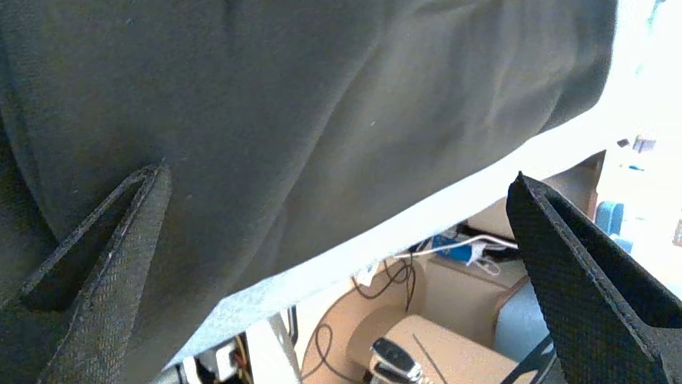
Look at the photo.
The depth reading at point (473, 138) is 28 cm.
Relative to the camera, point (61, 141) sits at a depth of 11 cm.
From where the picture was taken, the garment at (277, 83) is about 14 cm away.
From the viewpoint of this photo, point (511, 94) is 32 cm away.
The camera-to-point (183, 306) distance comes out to 15 cm.
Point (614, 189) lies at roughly 119 cm from the camera.
